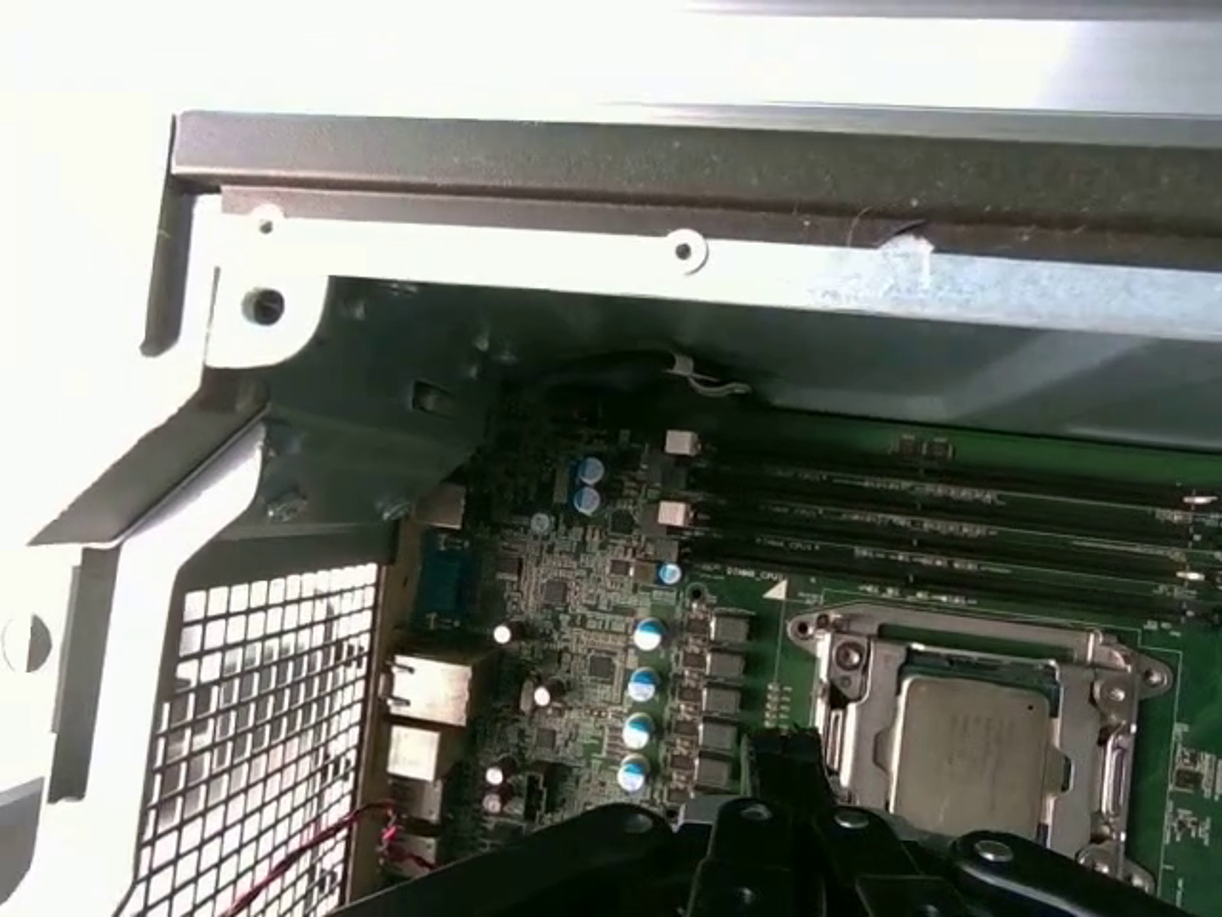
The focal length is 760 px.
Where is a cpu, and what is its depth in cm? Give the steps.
Position in the image: (970, 747)
Opposite edges: (889, 751), (1058, 766)
Apparent size = sqrt((1058 - 889)^2 + (766 - 751)^2) = 170 px
True size: about 4.4 cm
Depth = focal length * true size / apparent size = 760 * 4.4 / 170 = 19.7 cm
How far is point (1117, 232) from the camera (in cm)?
7.5
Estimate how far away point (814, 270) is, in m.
0.079
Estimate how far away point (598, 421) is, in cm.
23.3
